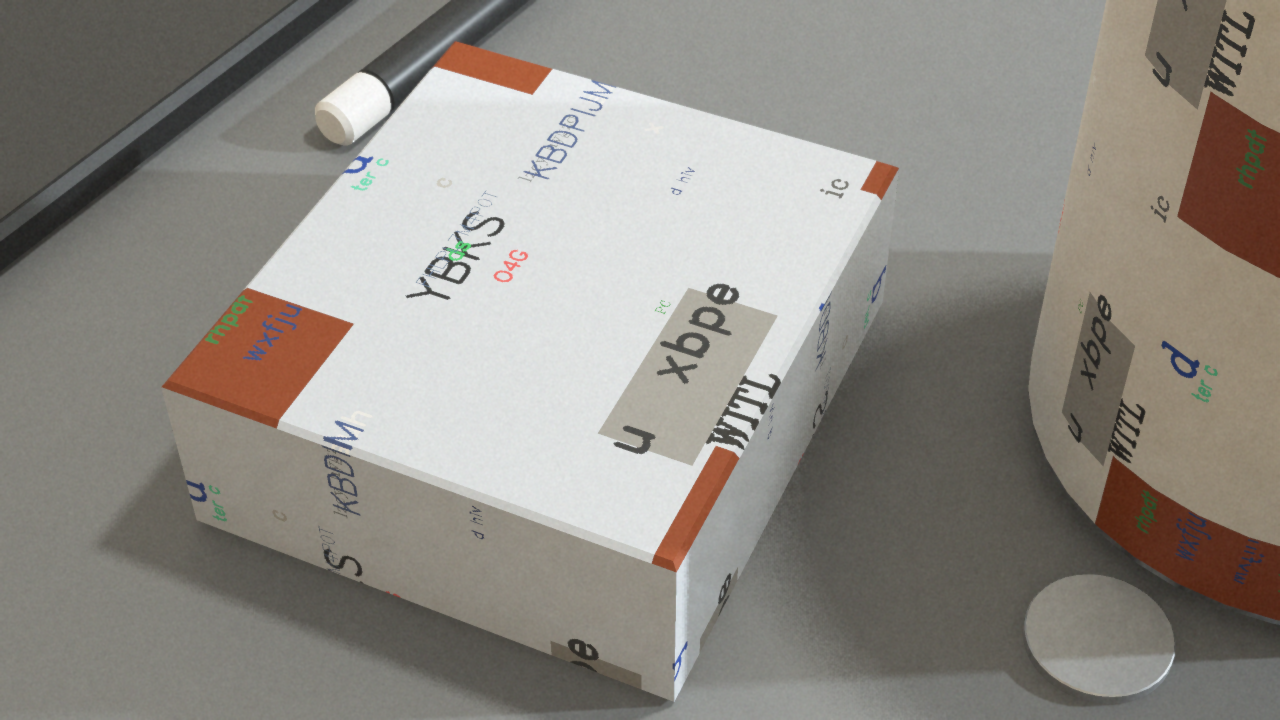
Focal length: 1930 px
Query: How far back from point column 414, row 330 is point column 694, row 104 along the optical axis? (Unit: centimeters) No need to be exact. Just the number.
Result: 8
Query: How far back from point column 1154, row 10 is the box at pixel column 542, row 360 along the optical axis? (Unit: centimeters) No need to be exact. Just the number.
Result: 4
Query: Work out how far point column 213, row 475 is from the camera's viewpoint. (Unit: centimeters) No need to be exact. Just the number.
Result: 25
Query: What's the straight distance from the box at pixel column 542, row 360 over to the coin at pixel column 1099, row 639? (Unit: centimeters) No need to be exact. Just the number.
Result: 8
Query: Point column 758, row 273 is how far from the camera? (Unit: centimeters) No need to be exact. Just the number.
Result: 26
